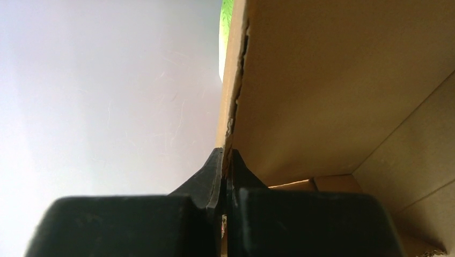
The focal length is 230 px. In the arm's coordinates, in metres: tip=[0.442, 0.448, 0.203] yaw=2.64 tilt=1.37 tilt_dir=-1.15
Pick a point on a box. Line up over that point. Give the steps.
Box: at (338, 103)
Spot straight below the gripper: (436, 133)
Error right in the image: about -0.021 m
Error up in the image: about 0.026 m
Image right, in the arm's axes = (cos(yaw), sin(yaw)) = (cos(2.64), sin(2.64)) = (-0.877, 0.481)
Image up, in the arm's axes = (-sin(yaw), cos(yaw)) = (-0.481, -0.877)
Move = error right * image right + error up * image up = -0.021 * (-0.877, 0.481) + 0.026 * (-0.481, -0.877) = (0.006, -0.033) m
New position = tip + move = (0.442, 0.448) + (0.006, -0.033) = (0.448, 0.415) m
Length of the move = sqrt(0.006^2 + (-0.033)^2) = 0.034 m
Lined up before the move (within 0.02 m)? 0.034 >= 0.02, so no
